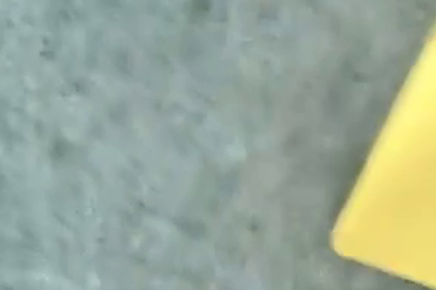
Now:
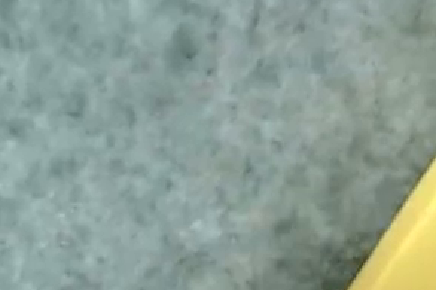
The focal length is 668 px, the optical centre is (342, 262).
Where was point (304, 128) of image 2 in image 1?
[304, 57]
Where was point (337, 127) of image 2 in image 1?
[329, 52]
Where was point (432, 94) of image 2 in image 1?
[402, 17]
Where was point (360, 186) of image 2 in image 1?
[354, 100]
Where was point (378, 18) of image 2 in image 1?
out of view
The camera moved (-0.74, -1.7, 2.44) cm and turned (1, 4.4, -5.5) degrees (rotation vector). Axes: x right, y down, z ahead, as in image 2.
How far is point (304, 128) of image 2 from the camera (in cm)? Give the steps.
Match in image 1: (304, 57)
Lens distortion: small
Without the rotation = (304, 57) rotated by (-1, -4.4, 5.5) degrees = (272, 63)
Disparity in y = 63 − 128 = -65 px
Pixels from centre = 63 − 262 = -199 px
Depth = (focal length × move down − pixels from centre × move ahead) / disparity = (668 × (-1.7) − (-199) × 2.44) / (-65) = (-1135.6 − (-485.56)) / (-65) = -650.04 / (-65) = 10.0 cm
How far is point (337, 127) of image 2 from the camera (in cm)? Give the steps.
Match in image 1: (329, 52)
Lens distortion: small
Without the rotation = (329, 52) rotated by (-1, -4.4, 5.5) degrees = (297, 61)
Disparity in y = 61 − 127 = -66 px
Pixels from centre = 61 − 262 = -201 px
Depth = (focal length × move down − pixels from centre × move ahead) / disparity = (668 × (-1.7) − (-201) × 2.44) / (-66) = (-1135.6 − (-490.44)) / (-66) = -645.16 / (-66) = 9.8 cm
